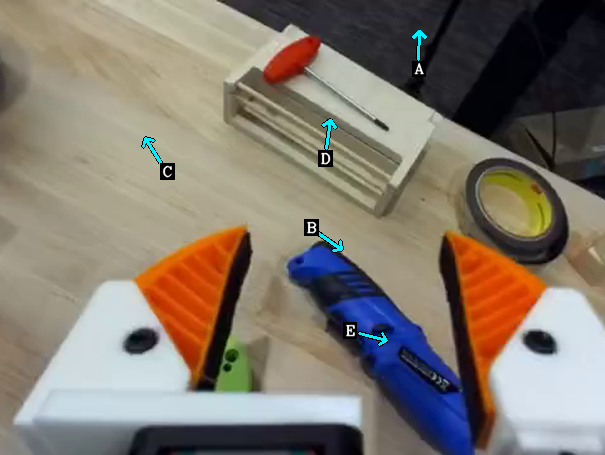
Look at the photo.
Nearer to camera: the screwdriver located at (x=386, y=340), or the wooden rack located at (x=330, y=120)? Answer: The screwdriver
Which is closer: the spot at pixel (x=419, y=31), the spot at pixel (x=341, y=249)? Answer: The spot at pixel (x=341, y=249)
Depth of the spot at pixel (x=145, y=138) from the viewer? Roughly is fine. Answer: 0.44m
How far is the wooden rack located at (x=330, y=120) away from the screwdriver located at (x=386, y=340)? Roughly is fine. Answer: 0.20m
